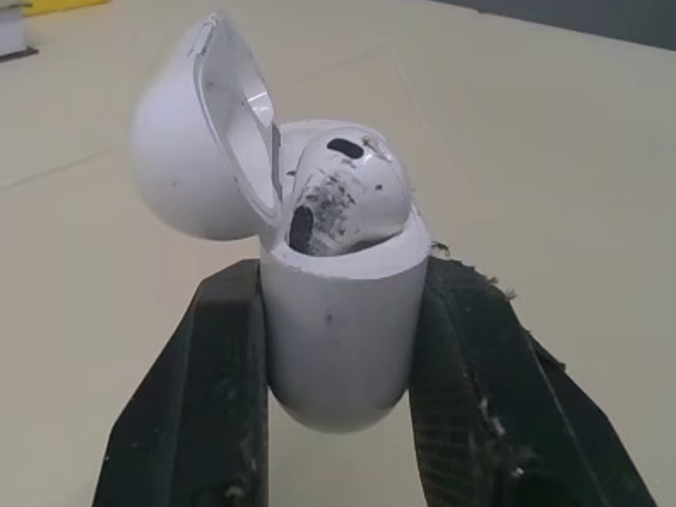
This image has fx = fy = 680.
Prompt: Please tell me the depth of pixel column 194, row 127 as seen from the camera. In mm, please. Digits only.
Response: 69

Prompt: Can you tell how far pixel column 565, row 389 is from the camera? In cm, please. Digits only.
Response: 7

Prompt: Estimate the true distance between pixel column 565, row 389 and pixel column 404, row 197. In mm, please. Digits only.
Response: 26

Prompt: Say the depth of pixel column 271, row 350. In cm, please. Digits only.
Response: 8

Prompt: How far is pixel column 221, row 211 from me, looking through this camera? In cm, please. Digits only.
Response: 7

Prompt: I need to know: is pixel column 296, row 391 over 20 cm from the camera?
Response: no

